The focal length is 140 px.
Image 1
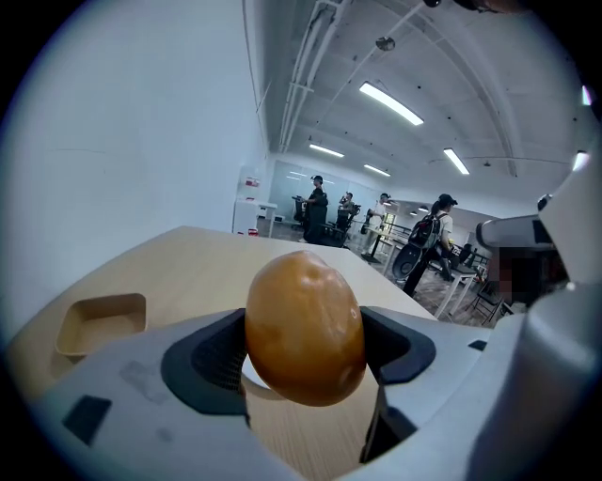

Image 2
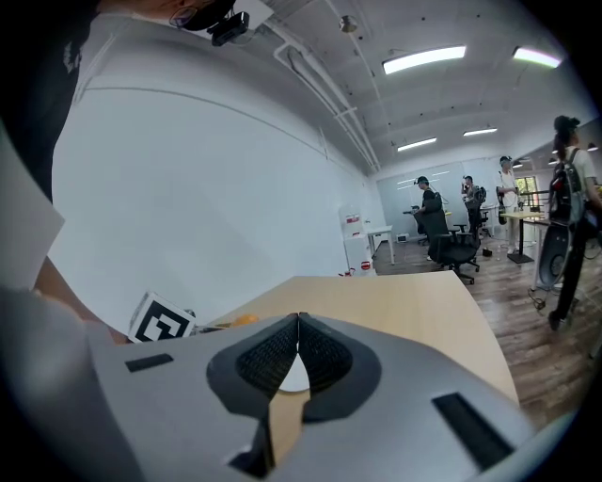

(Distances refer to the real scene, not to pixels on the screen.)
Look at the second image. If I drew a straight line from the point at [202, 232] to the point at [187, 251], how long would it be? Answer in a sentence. The Euclidean distance from the point at [202, 232] to the point at [187, 251] measures 12.0 cm.
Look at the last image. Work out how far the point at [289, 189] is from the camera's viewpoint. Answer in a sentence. Seen from the camera, the point at [289, 189] lies at a depth of 117.4 cm.
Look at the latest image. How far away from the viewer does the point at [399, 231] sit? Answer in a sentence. The point at [399, 231] has a depth from the camera of 429.0 cm.
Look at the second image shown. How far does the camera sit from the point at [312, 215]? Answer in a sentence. The z-distance from the camera to the point at [312, 215] is 141.4 cm.
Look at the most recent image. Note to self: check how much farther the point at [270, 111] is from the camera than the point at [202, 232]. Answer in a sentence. The depth of the point at [270, 111] minus the depth of the point at [202, 232] comes out to 47.3 cm.
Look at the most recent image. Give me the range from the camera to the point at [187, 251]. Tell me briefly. The point at [187, 251] sits 54.5 cm from the camera.
